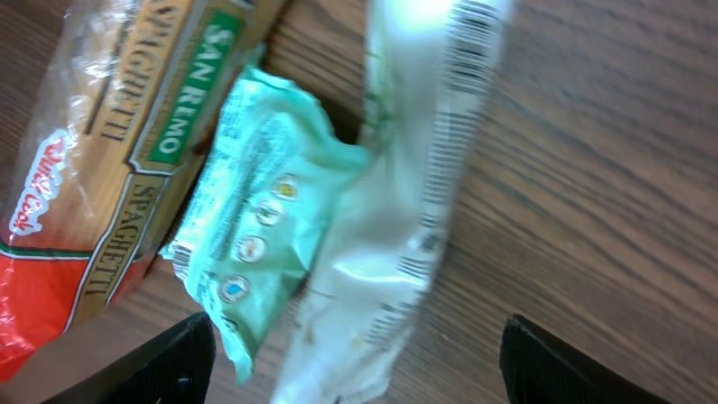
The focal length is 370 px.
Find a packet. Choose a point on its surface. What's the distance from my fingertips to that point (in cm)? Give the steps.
Where the fingertips would meet: pixel (355, 334), depth ≈ 9.5 cm
Packet: pixel (281, 170), depth ≈ 14.7 cm
Forward = object depth − fingertip depth = 14.7 − 9.5 = 5.2 cm
Right of the fingertips ≈ -3.0 cm
Down from the fingertips ≈ -4.7 cm
Total distance = √(forward² + right² + down²) = √(5.2² + (-3.0)² + (-4.7)²) = 7.6 cm
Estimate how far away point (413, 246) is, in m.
0.118
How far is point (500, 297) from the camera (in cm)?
16.9
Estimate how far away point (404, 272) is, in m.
0.123
